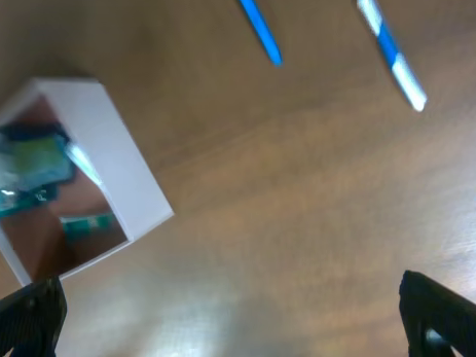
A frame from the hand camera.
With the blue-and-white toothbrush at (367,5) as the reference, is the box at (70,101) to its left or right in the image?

left

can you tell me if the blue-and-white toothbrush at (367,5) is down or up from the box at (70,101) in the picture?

up

